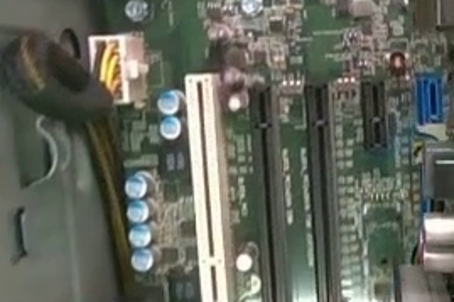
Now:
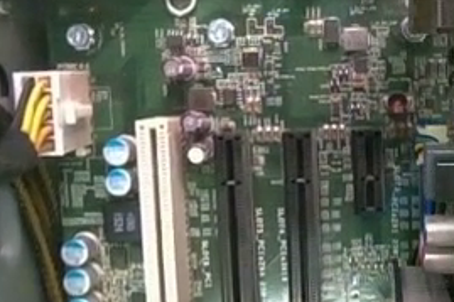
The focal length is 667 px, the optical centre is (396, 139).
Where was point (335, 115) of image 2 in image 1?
[346, 70]
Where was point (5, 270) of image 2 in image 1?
[81, 199]
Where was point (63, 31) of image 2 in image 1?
[122, 5]
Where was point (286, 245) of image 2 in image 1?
[308, 179]
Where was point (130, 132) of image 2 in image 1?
[179, 87]
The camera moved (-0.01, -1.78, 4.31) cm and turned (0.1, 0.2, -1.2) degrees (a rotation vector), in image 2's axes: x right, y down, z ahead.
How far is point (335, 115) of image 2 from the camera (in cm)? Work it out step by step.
In image 1: (346, 70)
Lens distortion: small
Corrected for the turn = (346, 70) rotated by (-0.1, -0.2, 1.2) degrees = (345, 70)
Disparity in y = 70 - 115 = -45 px
Pixels from centre = 70 - 139 = -69 px
Depth = (focal length · move down - pixels from centre · move ahead) / disparity = (667 · (-1.78) - (-69) · 4.31) / (-45) = (-1187.26 - (-297.39)) / (-45) = -889.87 / (-45) = 19.8 cm
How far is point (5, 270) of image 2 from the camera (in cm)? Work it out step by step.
In image 1: (81, 199)
Lens distortion: too large to triangulate
Depth by eye ≈ 18.4 cm
